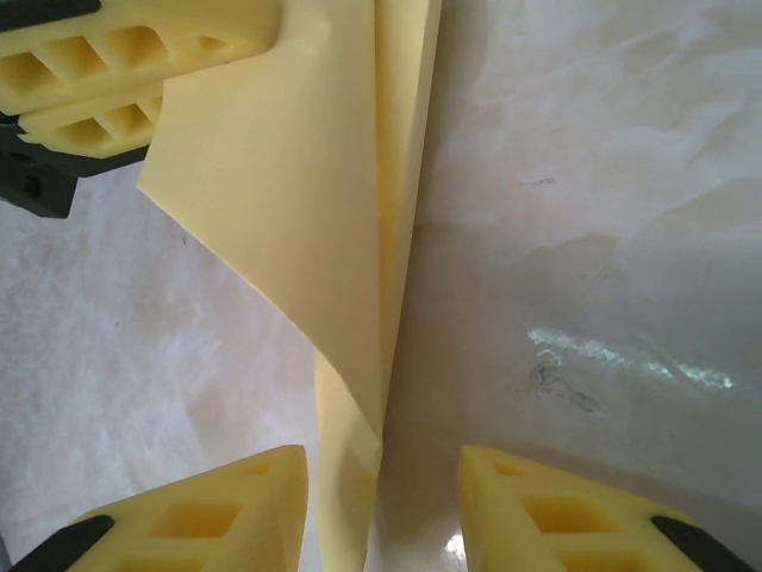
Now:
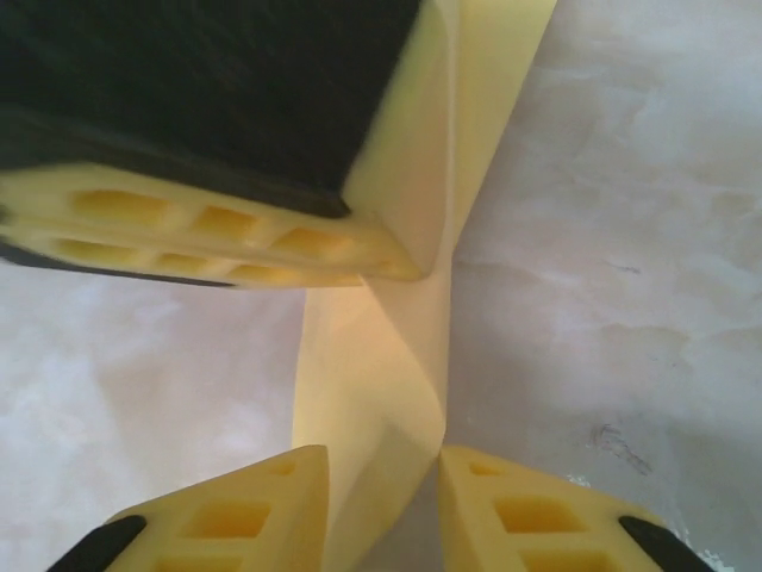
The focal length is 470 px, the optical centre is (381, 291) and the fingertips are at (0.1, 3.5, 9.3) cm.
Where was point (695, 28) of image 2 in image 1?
out of view
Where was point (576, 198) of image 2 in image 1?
[482, 124]
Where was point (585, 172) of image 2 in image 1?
[486, 92]
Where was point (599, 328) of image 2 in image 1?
[522, 258]
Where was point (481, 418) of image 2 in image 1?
[429, 383]
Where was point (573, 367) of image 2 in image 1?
[503, 309]
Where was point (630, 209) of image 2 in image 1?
[534, 112]
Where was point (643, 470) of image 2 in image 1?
[588, 406]
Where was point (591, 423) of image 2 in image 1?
[528, 365]
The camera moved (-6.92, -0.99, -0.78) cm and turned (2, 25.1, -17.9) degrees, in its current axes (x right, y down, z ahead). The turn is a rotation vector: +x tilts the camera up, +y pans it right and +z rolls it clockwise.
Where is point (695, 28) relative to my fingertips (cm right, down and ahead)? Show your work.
In image 1: out of view, so can't triangulate
Depth by eye ~ 13.6 cm
Right of the camera = (x - centre x) * depth / focal length = (695 - 381) * 13.6 / 470 = 9.1 cm
Down from the camera = (y - centre y) * depth / focal length = (28 - 291) * 13.6 / 470 = -7.6 cm
From the fingertips = (right, down, depth) - fingertips = (9.1, -7.6, 13.6) - (0.1, 3.5, 9.3) = (9.0, -11.1, 4.3) cm
Between the fingers? no
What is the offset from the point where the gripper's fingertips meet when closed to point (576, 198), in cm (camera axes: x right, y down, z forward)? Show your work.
In image 1: (482, 124)
Lens distortion: small
Without the rotation = (482, 124) rotated by (-2, -25.1, 17.9) degrees = (319, 151)
Parallax in x = 319 - 576 = -257 px
Pixels from centre = 319 - 381 = -62 px
Depth = (focal length * move right - pixels from centre * move ahead) / parallax = (470 * (-6.92) - (-62) * (-0.78)) / (-257) = (-3252.4 - 48.36) / (-257) = -3300.76 / (-257) = 12.8 cm
Right of the camera = (x - centre x) * depth / focal length = (576 - 381) * 12.8 / 470 = 5.3 cm
Down from the camera = (y - centre y) * depth / focal length = (198 - 291) * 12.8 / 470 = -2.5 cm
From the fingertips = (right, down, depth) - fingertips = (5.3, -2.5, 12.8) - (0.1, 3.5, 9.3) = (5.2, -6.0, 3.5) cm
Between the fingers? no
